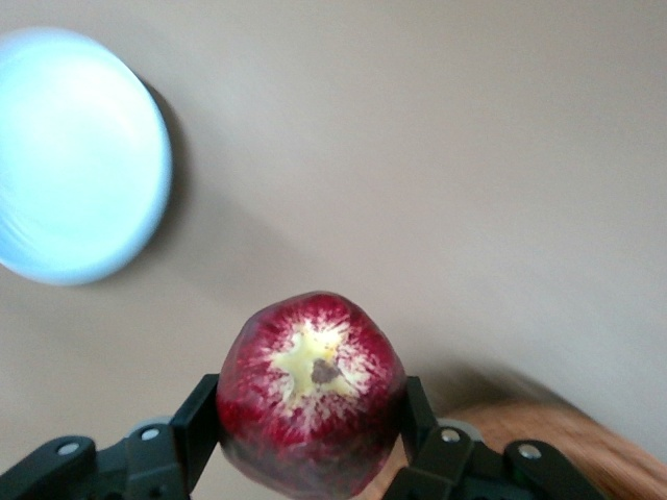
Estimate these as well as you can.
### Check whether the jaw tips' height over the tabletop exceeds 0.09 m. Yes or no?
yes

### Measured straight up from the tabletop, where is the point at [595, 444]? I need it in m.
0.064 m

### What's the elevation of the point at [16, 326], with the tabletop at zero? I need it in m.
0.000 m

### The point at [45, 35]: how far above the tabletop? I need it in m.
0.018 m

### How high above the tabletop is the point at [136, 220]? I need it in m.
0.016 m

